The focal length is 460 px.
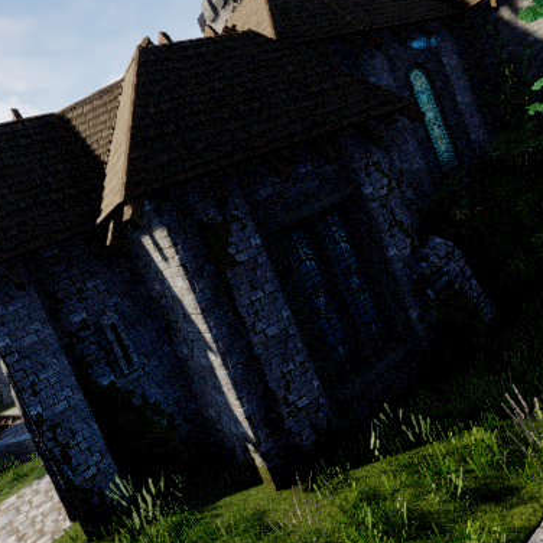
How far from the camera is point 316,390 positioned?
911 cm

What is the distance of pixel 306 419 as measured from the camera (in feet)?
29.4

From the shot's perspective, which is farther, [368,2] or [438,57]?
[438,57]

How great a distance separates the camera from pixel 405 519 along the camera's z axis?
6756 mm

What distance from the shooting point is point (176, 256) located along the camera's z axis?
8212mm

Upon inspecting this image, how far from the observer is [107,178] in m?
9.85

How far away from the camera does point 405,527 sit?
6.82 meters

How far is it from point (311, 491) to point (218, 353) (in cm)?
292

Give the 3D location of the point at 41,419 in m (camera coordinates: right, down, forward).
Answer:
(-4.52, 2.87, 9.61)

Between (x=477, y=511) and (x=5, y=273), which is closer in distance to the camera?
(x=477, y=511)

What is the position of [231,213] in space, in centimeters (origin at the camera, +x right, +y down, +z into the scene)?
(-72, -110, 849)

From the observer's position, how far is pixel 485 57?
16803 millimetres

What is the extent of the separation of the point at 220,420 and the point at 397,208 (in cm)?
608

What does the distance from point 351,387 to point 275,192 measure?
168 inches

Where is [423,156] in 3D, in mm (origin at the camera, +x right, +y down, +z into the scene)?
(5295, -4008, 15509)

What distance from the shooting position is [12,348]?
9.43 meters

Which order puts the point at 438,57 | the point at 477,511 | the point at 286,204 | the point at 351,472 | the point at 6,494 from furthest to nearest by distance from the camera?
1. the point at 438,57
2. the point at 6,494
3. the point at 286,204
4. the point at 351,472
5. the point at 477,511

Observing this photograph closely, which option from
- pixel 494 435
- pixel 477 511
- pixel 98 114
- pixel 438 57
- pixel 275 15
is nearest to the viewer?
pixel 477 511

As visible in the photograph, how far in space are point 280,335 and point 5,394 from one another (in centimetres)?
5344

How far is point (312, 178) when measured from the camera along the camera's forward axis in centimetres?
964

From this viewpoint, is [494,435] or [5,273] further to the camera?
[5,273]

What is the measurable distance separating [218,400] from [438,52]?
47.1 feet

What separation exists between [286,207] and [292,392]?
3.58 meters
